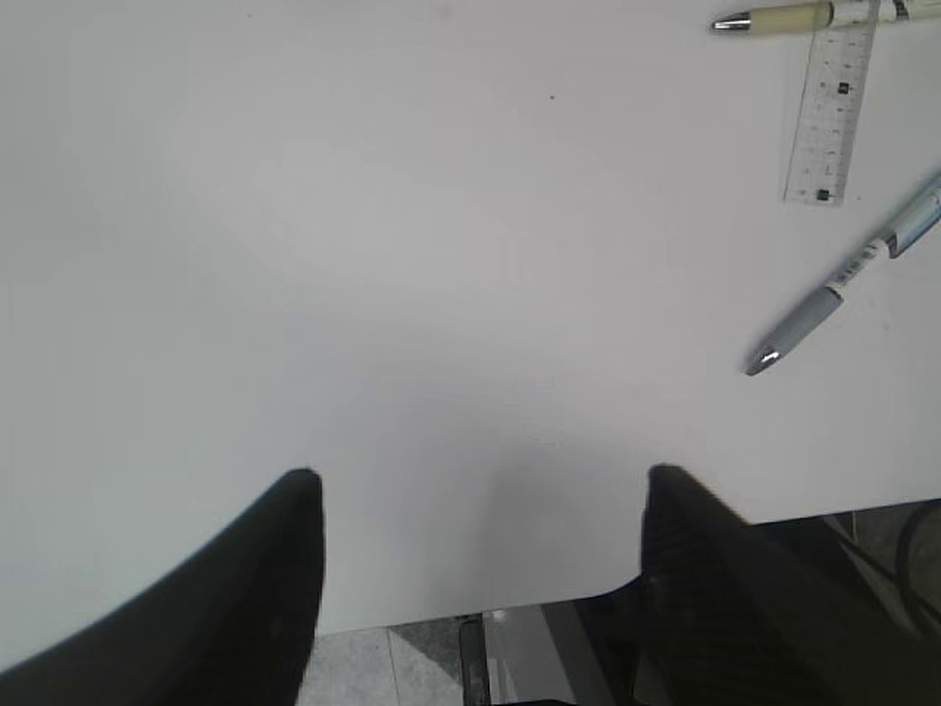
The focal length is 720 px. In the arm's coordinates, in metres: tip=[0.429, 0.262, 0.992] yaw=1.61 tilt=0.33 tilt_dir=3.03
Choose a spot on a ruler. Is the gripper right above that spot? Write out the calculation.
Ruler: pixel (838, 65)
Spot straight below the gripper: (453, 377)
Error right in the picture ≈ 0.184 m
Error up in the picture ≈ 0.151 m
Picture right, in the arm's axes = (cos(yaw), sin(yaw)) = (cos(1.61), sin(1.61)) = (-0.039, 0.999)
Picture up, in the arm's axes = (-sin(yaw), cos(yaw)) = (-0.999, -0.039)
Move = error right * picture right + error up * picture up = 0.184 * (-0.039, 0.999) + 0.151 * (-0.999, -0.039) = (-0.158, 0.178) m
Goal = tip + move = (0.429, 0.262) + (-0.158, 0.178) = (0.271, 0.440) m
Distance to move = sqrt((-0.158)^2 + 0.178^2) = 0.238 m
Lined up (within 0.02 m)? 0.238 >= 0.02, so no
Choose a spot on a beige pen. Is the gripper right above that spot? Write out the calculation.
Beige pen: pixel (746, 22)
Spot straight below the gripper: (453, 377)
Error right in the picture ≈ 0.136 m
Error up in the picture ≈ 0.168 m
Picture right, in the arm's axes = (cos(yaw), sin(yaw)) = (cos(1.61), sin(1.61)) = (-0.039, 0.999)
Picture up, in the arm's axes = (-sin(yaw), cos(yaw)) = (-0.999, -0.039)
Move = error right * picture right + error up * picture up = 0.136 * (-0.039, 0.999) + 0.168 * (-0.999, -0.039) = (-0.173, 0.129) m
Goal = tip + move = (0.429, 0.262) + (-0.173, 0.129) = (0.256, 0.391) m
Distance to move = sqrt((-0.173)^2 + 0.129^2) = 0.216 m
Lined up (within 0.02 m)? 0.216 >= 0.02, so no
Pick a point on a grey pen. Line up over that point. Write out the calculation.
Grey pen: pixel (922, 214)
Spot straight below the gripper: (453, 377)
Error right in the picture ≈ 0.224 m
Error up in the picture ≈ 0.080 m
Picture right, in the arm's axes = (cos(yaw), sin(yaw)) = (cos(1.61), sin(1.61)) = (-0.039, 0.999)
Picture up, in the arm's axes = (-sin(yaw), cos(yaw)) = (-0.999, -0.039)
Move = error right * picture right + error up * picture up = 0.224 * (-0.039, 0.999) + 0.080 * (-0.999, -0.039) = (-0.089, 0.221) m
Goal = tip + move = (0.429, 0.262) + (-0.089, 0.221) = (0.340, 0.483) m
Distance to move = sqrt((-0.089)^2 + 0.221^2) = 0.238 m
Lined up before the move (within 0.02 m)? 0.238 >= 0.02, so no
